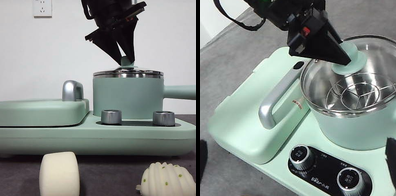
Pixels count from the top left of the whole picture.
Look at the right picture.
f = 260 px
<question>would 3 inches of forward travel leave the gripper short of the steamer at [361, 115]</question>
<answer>yes</answer>
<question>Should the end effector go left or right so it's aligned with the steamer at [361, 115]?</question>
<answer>right</answer>
